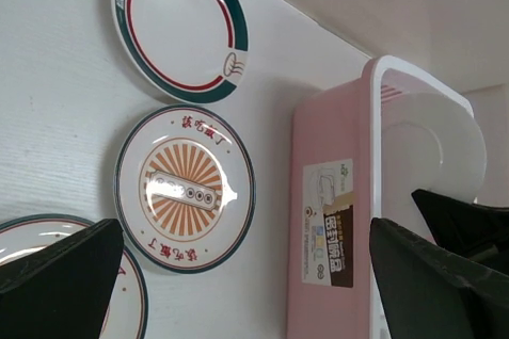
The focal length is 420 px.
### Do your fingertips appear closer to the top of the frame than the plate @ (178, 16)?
No.

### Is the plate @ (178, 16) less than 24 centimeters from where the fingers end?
No.

